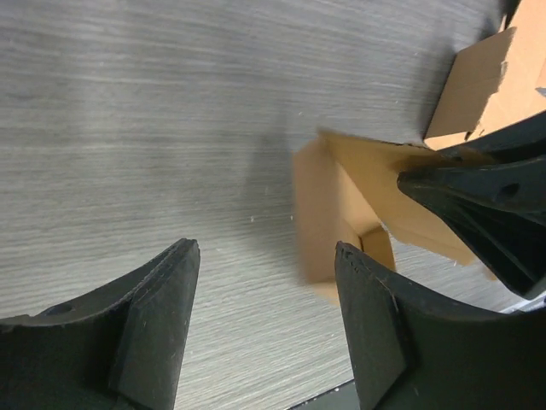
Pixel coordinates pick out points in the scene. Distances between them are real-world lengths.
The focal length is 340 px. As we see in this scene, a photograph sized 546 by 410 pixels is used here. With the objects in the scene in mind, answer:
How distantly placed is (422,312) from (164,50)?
191mm

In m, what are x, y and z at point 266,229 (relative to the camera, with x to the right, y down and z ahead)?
(-0.005, 0.017, 0.249)

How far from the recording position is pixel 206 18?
7.90 inches

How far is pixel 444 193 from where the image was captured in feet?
0.48

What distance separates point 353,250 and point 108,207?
140 millimetres

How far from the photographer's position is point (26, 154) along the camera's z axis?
166 millimetres

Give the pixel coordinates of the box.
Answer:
(341,196)

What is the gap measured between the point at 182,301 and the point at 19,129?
125mm

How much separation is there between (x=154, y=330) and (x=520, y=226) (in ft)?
0.46

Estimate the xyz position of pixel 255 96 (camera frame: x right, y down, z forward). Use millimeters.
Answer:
(-12, -74, 226)

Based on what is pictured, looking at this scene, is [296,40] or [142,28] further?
[296,40]

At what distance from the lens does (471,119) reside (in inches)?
10.90

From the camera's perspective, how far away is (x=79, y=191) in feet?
0.60

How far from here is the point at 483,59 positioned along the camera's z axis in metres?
0.29

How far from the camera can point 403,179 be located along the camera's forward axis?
0.561 feet

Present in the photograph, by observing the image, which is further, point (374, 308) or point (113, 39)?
point (113, 39)

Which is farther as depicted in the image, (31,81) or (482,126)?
(482,126)

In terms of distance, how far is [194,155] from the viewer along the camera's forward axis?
0.21 meters
